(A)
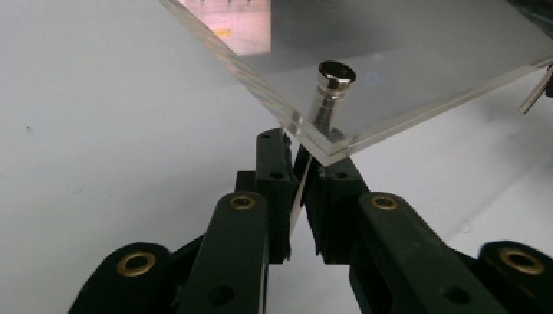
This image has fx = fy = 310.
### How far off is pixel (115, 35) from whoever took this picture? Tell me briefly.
That's 6.6 inches.

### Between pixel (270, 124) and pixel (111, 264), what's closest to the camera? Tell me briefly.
That would be pixel (111, 264).

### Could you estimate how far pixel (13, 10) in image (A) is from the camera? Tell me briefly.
Pixel (13, 10) in image (A) sits about 6.1 inches away.

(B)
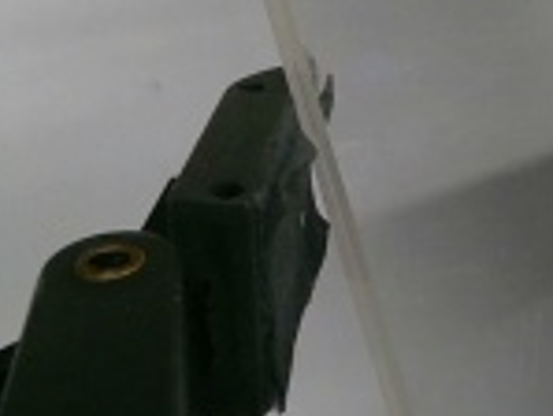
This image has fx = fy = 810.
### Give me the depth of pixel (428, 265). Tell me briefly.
Its depth is about 4.5 inches.

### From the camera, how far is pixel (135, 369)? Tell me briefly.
About 2.5 inches.

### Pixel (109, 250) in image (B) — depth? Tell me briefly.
Around 3.1 inches.

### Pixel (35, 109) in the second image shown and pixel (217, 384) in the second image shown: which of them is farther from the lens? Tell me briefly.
Pixel (35, 109) in the second image shown is the more distant one.

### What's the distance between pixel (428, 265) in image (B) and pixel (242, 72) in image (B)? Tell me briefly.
About 4.8 inches, straight-line.

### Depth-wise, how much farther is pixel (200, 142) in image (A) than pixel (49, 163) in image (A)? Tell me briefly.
Approximately 1.1 inches.

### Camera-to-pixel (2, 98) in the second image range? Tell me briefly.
I'd say 7.8 inches.

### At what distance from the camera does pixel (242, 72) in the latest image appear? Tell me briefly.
The camera is 8.7 inches from pixel (242, 72) in the latest image.

